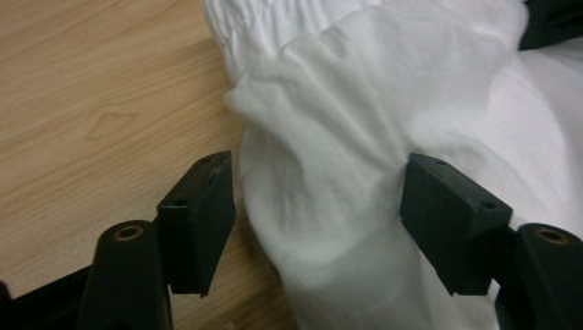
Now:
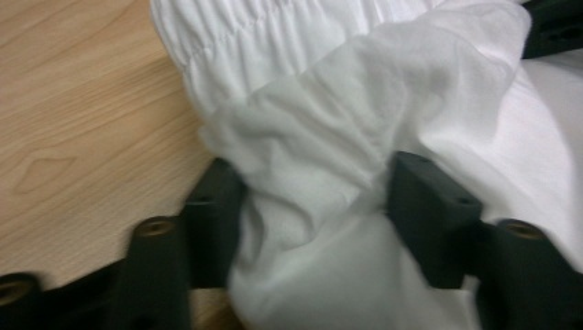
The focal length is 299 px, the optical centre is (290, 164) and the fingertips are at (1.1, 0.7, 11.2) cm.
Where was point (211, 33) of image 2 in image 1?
[250, 6]
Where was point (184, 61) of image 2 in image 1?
[227, 33]
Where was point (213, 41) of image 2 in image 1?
[252, 13]
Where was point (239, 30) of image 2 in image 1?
[273, 4]
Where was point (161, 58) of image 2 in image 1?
[210, 38]
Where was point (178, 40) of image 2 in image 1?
[223, 16]
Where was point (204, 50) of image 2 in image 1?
[244, 21]
